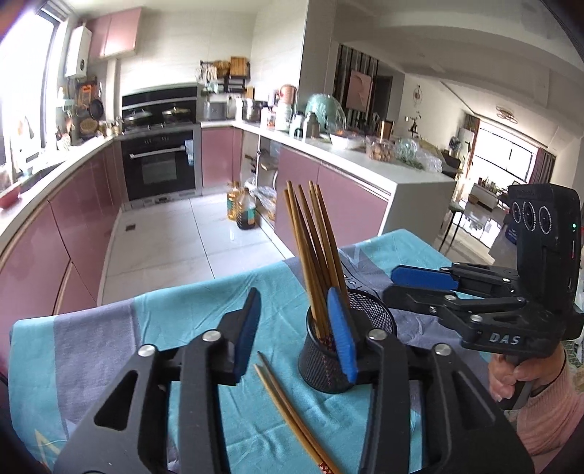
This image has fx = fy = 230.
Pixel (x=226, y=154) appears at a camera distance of 208.5 centimeters.
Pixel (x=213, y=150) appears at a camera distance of 199.6 centimeters.
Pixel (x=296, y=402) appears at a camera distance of 19.2 centimeters.
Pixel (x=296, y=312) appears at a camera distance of 29.7 centimeters.
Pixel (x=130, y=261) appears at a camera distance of 127.0 centimeters.
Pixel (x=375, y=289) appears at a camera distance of 35.0 centimeters.
